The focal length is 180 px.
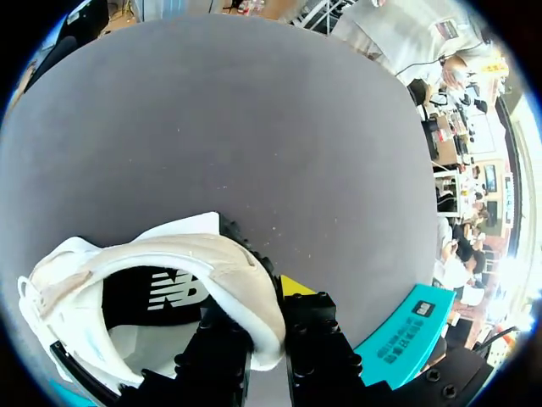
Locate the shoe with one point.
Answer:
(153, 270)

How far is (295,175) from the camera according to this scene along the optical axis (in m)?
0.192

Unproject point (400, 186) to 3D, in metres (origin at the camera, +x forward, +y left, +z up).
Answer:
(0.293, -0.267, 0.042)

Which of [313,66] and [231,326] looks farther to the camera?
[313,66]

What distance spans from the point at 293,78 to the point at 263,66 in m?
0.044

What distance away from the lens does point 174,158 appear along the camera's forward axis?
0.144 meters

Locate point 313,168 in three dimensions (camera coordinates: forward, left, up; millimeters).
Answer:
(202, -52, 46)

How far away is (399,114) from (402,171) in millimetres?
171

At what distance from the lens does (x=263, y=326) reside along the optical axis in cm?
6.5

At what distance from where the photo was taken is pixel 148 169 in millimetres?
134

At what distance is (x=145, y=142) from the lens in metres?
0.131

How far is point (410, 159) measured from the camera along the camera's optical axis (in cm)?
32.8

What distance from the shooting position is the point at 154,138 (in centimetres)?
13.5

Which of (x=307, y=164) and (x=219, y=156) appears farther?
(x=307, y=164)

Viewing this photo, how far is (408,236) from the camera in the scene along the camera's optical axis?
31.0 centimetres

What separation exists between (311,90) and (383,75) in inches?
13.72

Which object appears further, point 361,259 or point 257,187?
point 361,259

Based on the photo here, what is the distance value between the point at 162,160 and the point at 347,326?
0.344 meters
